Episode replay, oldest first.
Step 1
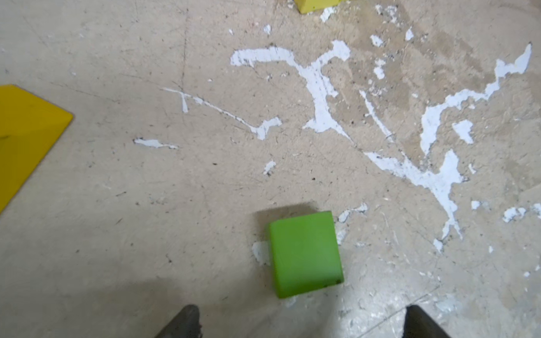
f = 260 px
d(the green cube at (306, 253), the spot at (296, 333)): 37mm
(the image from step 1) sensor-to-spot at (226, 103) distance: 139mm
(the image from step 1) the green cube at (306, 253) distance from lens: 111mm
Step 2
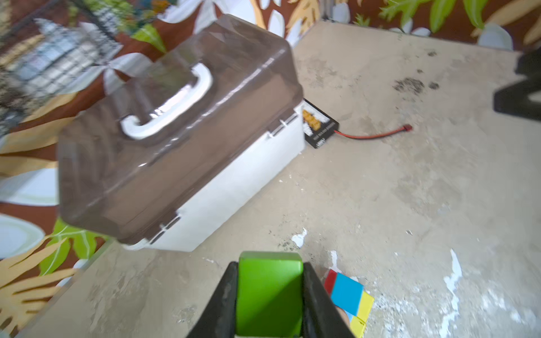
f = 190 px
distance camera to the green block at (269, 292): 81mm
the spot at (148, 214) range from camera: 245mm
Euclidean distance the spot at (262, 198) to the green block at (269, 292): 302mm
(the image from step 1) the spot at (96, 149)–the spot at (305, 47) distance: 118mm
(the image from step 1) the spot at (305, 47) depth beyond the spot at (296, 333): 38mm
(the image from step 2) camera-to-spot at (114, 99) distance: 268mm
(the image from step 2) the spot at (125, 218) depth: 229mm
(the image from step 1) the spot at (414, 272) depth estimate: 129mm
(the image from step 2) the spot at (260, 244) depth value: 344mm
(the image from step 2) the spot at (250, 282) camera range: 82mm
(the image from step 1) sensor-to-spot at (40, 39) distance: 136mm
